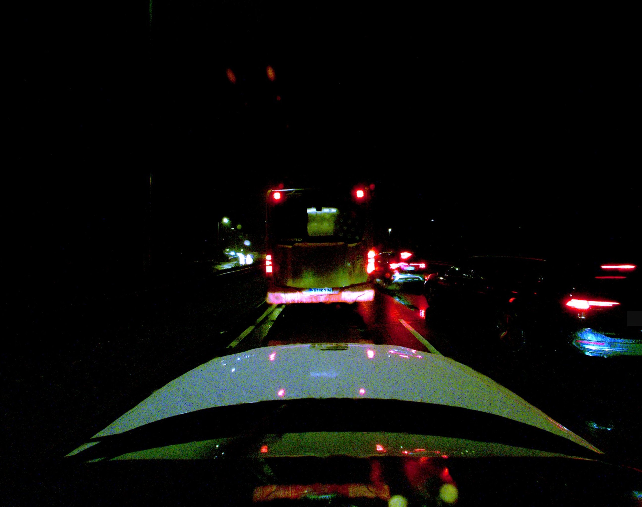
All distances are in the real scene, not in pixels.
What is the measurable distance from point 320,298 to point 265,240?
70.6 inches

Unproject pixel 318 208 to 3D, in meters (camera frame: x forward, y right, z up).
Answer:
(5.53, -0.16, 0.99)

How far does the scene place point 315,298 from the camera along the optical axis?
5.48 meters

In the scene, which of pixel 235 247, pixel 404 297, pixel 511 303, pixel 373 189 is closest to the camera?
pixel 511 303

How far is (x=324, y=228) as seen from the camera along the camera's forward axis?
551cm

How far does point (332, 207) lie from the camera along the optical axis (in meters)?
5.50

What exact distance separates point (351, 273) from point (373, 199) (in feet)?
5.81

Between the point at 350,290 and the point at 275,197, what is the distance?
8.89ft

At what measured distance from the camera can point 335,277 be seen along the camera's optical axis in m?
5.49

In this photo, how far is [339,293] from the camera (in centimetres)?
548

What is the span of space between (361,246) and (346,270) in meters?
0.65

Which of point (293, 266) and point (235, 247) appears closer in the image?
point (293, 266)

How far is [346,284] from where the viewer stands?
18.0 feet

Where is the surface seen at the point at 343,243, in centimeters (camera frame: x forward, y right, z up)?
(550, 42, 20)

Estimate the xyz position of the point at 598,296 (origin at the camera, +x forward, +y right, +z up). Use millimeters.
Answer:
(2780, 3156, -508)

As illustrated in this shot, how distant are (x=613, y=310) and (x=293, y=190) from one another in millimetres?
5326

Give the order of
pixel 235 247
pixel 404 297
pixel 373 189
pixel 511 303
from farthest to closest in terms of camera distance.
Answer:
1. pixel 235 247
2. pixel 404 297
3. pixel 373 189
4. pixel 511 303

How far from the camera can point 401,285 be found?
10.0m

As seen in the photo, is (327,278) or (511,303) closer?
(511,303)

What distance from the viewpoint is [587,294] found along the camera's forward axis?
2833 millimetres

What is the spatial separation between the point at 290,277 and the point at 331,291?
0.98 metres

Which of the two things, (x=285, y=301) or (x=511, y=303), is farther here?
(x=285, y=301)

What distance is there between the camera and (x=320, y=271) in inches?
216
